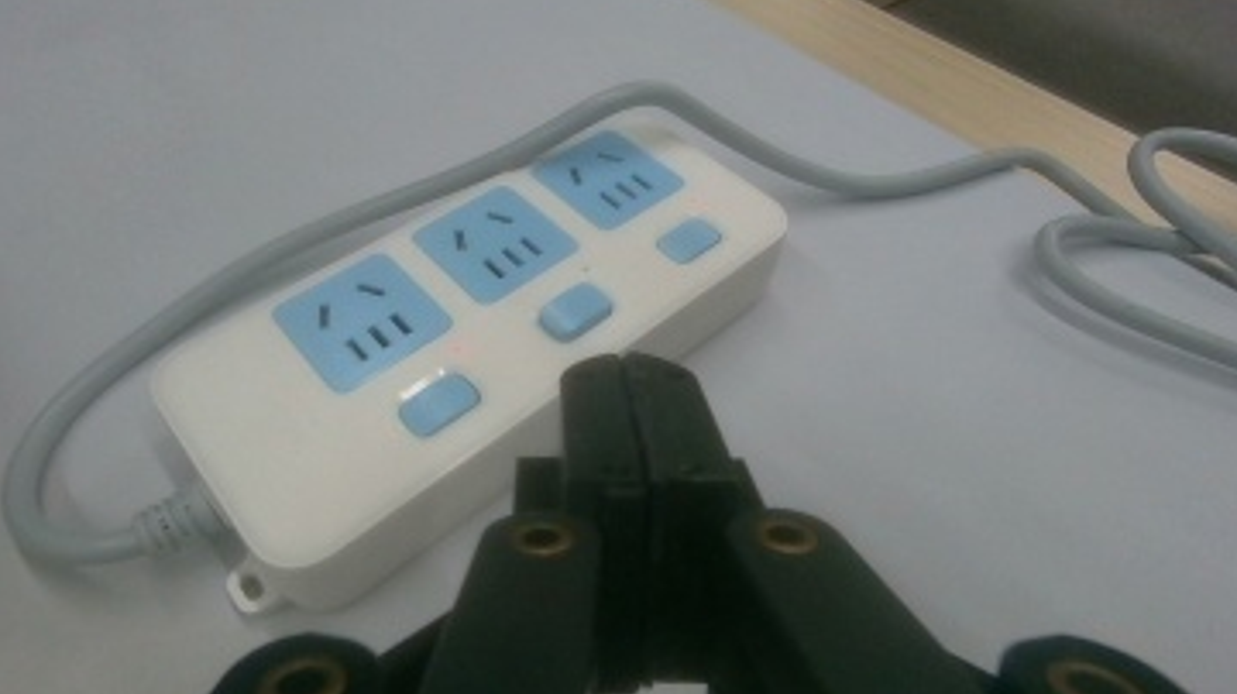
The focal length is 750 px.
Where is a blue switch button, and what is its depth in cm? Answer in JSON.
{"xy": [448, 396], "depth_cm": 17.4}
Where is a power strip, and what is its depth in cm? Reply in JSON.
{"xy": [355, 403], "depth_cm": 17.2}
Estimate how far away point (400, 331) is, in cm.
18.4
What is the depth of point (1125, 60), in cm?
154.0
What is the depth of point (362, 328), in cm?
18.4
